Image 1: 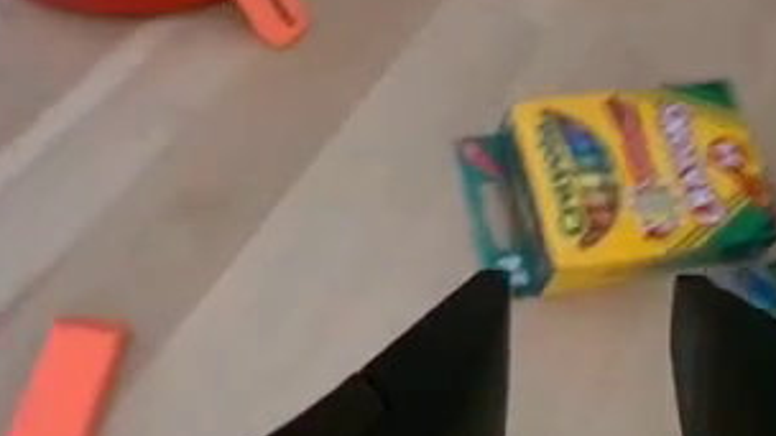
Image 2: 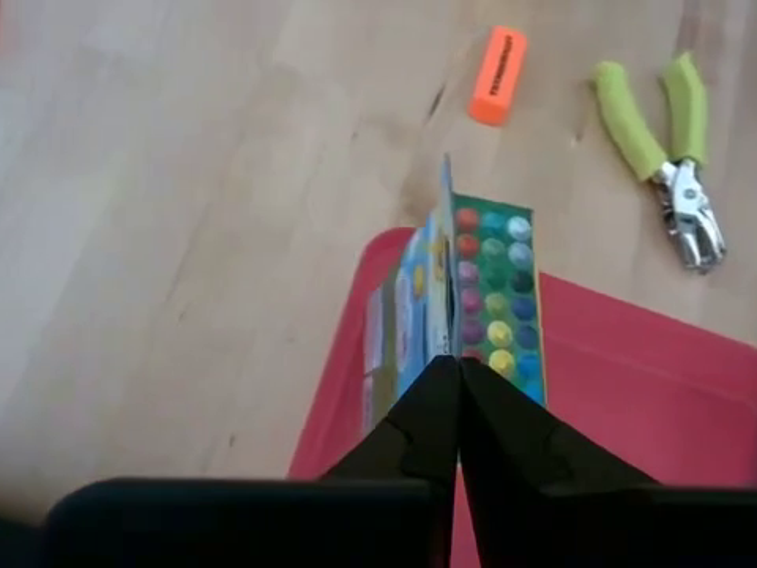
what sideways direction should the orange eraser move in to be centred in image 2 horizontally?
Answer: left
